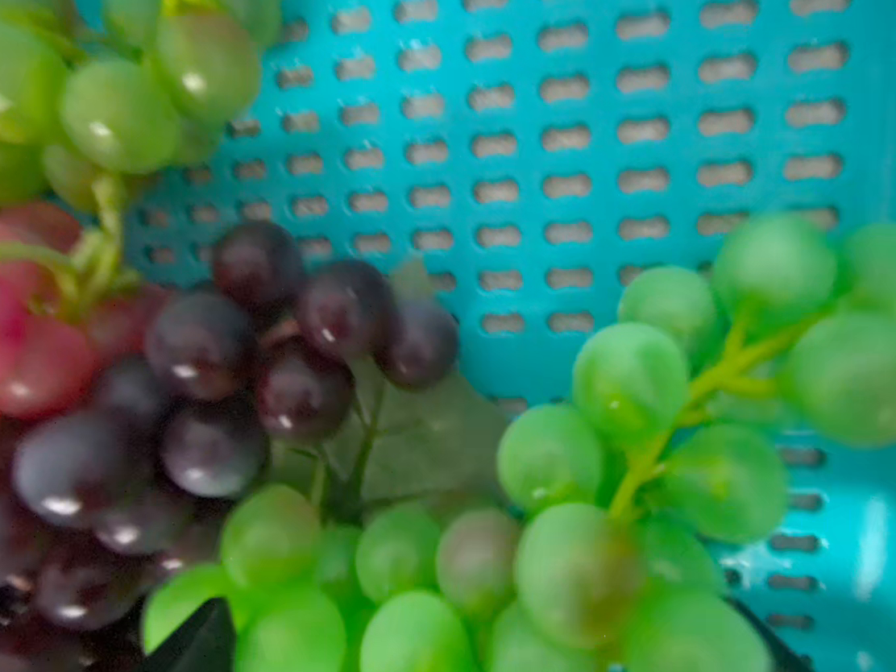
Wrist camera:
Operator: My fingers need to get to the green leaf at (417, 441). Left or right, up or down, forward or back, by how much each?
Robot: 1.8 cm left, 1.0 cm up and 3.5 cm forward
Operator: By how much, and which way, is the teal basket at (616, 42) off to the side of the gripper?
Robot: 2.4 cm right
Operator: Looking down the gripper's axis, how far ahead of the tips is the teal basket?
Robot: 6.0 cm
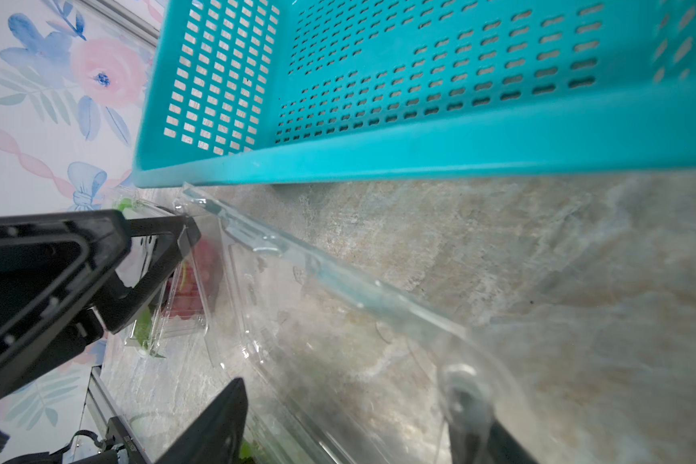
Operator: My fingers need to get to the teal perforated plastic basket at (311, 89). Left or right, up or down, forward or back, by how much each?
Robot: 4.7 cm left, 9.2 cm up and 23.8 cm forward
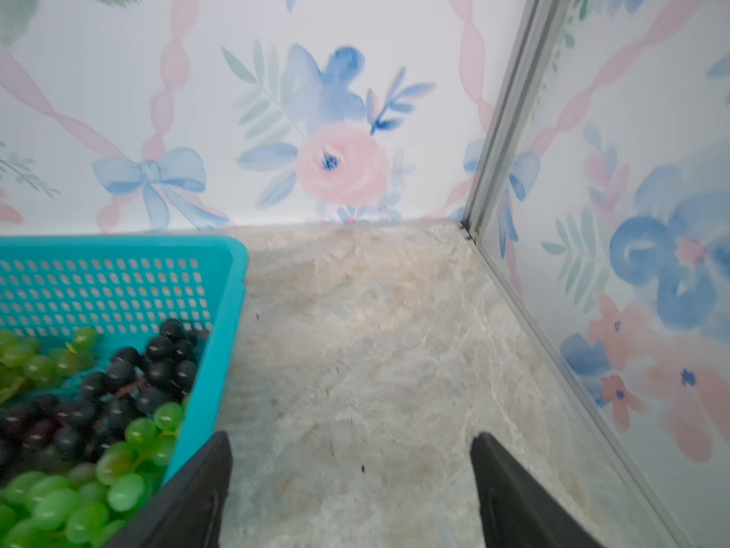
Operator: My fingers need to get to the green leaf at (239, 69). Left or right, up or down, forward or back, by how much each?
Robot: 14.3 cm left, 12.6 cm up and 34.3 cm forward
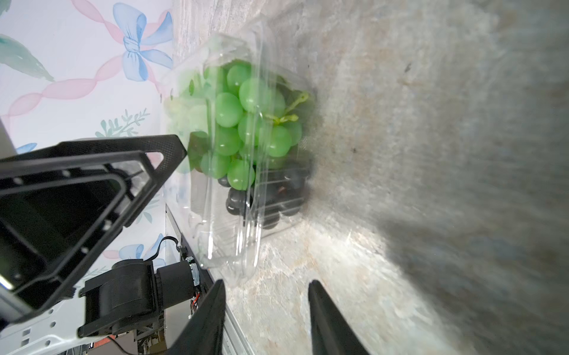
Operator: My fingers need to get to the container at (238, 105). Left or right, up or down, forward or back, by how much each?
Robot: 2.3 cm left, 7.1 cm up and 6.1 cm forward
